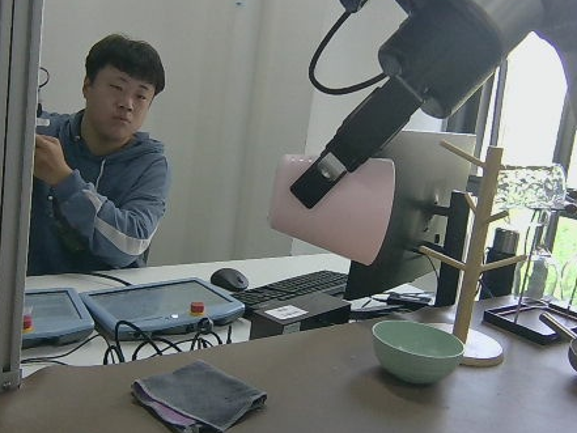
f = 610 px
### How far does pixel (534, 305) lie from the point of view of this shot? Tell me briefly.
About 127.6 centimeters.

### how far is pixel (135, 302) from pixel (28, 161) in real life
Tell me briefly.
Just about 63.9 centimeters.

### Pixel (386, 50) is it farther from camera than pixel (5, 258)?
no

